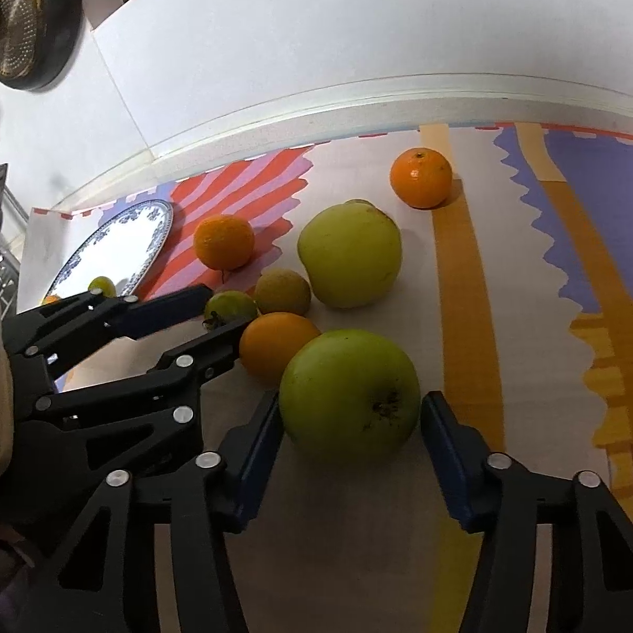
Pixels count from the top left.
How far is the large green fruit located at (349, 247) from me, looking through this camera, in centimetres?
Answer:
About 13.4 centimetres
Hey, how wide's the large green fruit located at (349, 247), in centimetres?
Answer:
About 4.5 centimetres
